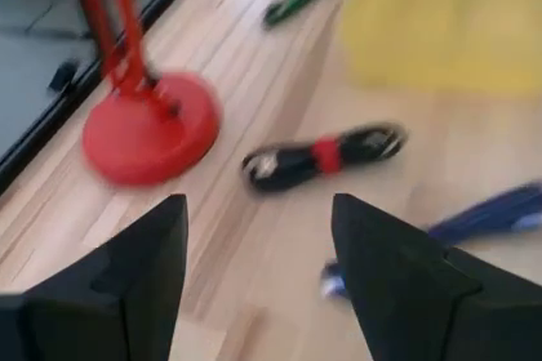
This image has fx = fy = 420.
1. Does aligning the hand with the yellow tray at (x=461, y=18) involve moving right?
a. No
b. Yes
b
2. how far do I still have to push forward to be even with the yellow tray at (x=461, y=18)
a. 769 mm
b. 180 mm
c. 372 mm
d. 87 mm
c
